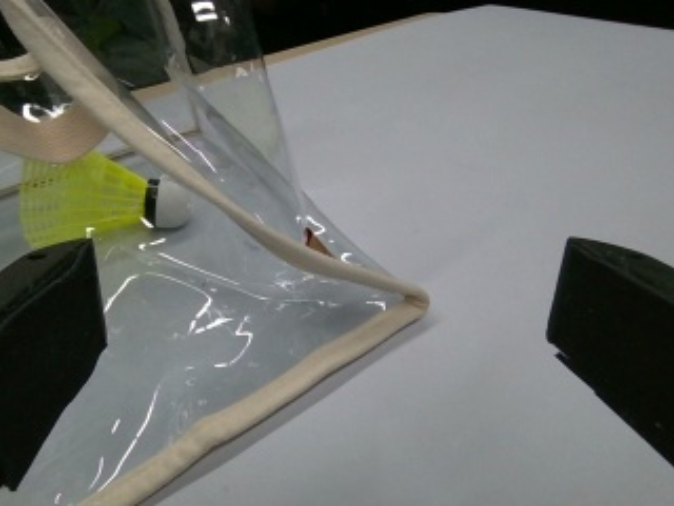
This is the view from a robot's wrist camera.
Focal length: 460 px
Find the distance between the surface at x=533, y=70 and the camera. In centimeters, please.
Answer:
The z-distance from the camera to the surface at x=533, y=70 is 43.7 cm.
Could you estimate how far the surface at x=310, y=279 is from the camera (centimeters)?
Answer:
The surface at x=310, y=279 sits 21.6 cm from the camera.
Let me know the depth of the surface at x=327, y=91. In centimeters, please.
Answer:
The surface at x=327, y=91 is at a depth of 40.6 cm.
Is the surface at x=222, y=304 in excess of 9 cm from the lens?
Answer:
Yes.
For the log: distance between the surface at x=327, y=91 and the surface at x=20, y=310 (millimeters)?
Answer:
The segment joining the surface at x=327, y=91 and the surface at x=20, y=310 has a length of 378 mm.
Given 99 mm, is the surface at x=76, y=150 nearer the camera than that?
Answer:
No.
